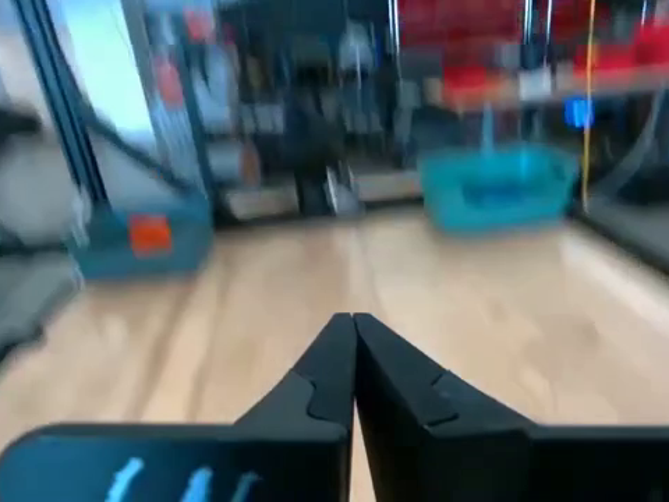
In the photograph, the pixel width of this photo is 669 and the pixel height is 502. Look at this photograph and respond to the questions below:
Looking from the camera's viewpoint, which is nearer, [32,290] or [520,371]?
[520,371]

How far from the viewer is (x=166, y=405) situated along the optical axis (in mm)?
379

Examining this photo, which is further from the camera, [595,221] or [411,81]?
[411,81]

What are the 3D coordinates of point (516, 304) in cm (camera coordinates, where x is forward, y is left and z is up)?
(46.9, -18.4, -5.5)

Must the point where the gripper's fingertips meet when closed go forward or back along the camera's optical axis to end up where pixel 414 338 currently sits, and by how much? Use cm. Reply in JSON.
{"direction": "forward", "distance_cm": 32.5}

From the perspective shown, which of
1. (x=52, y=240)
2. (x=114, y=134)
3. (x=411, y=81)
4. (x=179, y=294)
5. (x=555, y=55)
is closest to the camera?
(x=179, y=294)

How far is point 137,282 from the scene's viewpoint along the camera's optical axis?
1.988 feet

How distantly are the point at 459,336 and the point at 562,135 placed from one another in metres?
4.062

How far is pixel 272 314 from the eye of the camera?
19.53 inches

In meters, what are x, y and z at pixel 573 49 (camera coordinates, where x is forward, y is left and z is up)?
(2.741, -1.406, 1.189)

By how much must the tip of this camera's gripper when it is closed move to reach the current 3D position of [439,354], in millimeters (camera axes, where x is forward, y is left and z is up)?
(298, -89, -73)

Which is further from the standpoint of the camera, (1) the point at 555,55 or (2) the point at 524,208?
(1) the point at 555,55

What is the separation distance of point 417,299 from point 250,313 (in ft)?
0.610

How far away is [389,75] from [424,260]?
3283mm

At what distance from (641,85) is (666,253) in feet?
8.123

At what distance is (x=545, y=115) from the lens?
3.971 metres

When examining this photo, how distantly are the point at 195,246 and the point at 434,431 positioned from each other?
1.905 feet

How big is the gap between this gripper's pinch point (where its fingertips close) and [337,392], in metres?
0.043

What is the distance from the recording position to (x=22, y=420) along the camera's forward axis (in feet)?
1.224

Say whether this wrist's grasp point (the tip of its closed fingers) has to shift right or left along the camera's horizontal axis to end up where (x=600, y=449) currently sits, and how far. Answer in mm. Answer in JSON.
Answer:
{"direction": "right", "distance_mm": 16}

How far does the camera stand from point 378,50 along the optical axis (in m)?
3.502

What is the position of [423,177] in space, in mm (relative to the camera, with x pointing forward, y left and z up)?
(672, -128, 107)

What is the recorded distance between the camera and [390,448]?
73mm

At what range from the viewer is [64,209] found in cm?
78.9

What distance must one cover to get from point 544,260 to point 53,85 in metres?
0.708

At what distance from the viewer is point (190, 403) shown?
378mm

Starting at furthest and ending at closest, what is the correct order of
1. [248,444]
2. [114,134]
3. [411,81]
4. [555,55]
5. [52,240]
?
[411,81], [555,55], [52,240], [114,134], [248,444]
